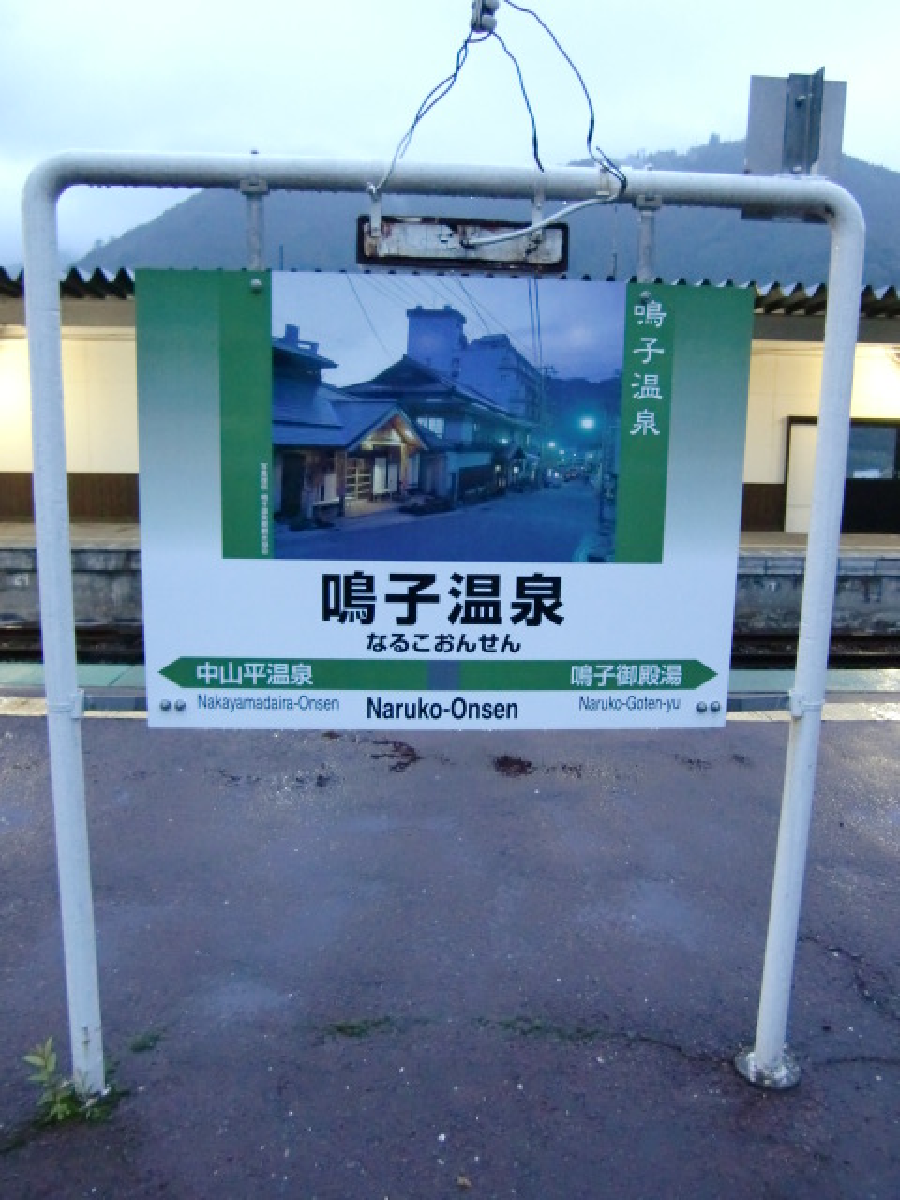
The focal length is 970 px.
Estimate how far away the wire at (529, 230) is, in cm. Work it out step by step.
Edges: (460, 241), (615, 198)
True size ~ 30.2 cm
Size in pixels = sqrt((615 - 460)**2 + (241 - 198)**2) = 161 px
Depth = focal length * true size / size in pixels = 970 * 30.2 / 161 = 182.0 cm
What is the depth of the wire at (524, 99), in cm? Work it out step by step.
Edges: (498, 33), (543, 171)
True size ~ 26.9 cm
Size in pixels = sqrt((543 - 498)**2 + (171 - 33)**2) = 145 px
Depth = focal length * true size / size in pixels = 970 * 26.9 / 145 = 180.0 cm
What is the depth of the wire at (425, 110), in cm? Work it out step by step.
Edges: (485, 30), (369, 194)
True size ~ 37.2 cm
Size in pixels = sqrt((485 - 369)**2 + (194 - 30)**2) = 201 px
Depth = focal length * true size / size in pixels = 970 * 37.2 / 201 = 179.5 cm
